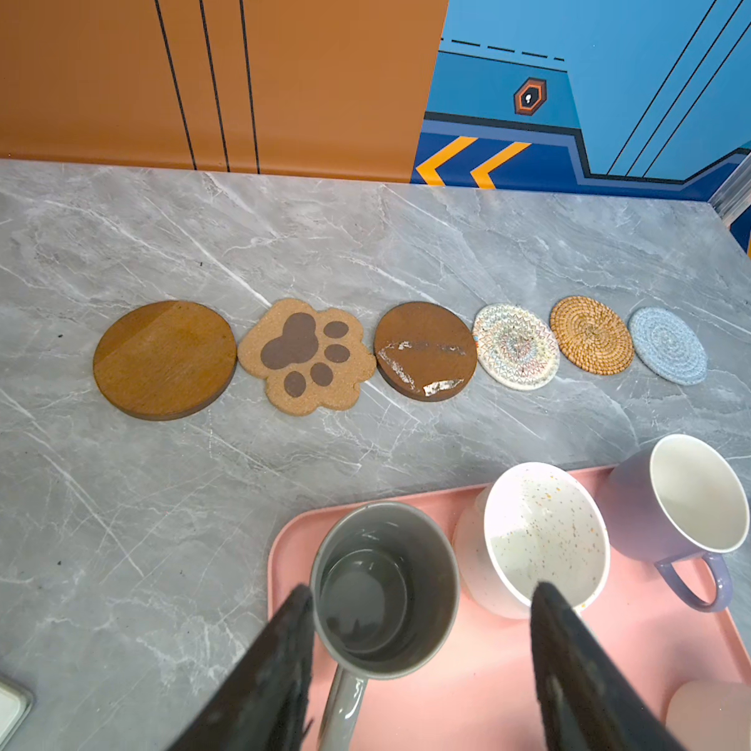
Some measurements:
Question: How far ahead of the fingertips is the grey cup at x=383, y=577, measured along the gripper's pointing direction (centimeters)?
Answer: 16.0

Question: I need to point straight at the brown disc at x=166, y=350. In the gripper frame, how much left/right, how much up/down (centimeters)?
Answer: left: 22.1, then down: 6.5

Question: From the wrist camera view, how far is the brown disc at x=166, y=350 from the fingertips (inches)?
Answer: 14.2

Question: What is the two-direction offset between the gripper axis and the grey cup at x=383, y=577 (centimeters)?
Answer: left: 2.9, then down: 19.1

